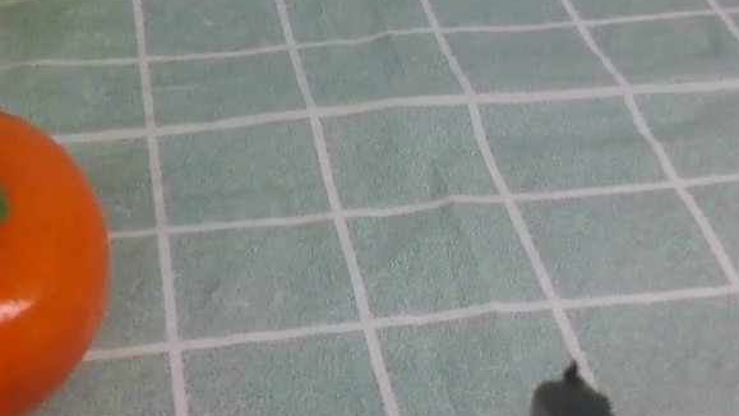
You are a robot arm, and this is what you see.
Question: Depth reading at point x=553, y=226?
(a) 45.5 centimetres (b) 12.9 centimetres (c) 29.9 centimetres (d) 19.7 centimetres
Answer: c

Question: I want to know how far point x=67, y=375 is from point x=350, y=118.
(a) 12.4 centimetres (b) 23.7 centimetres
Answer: a

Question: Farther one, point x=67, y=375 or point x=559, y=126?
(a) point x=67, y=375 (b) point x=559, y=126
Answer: b

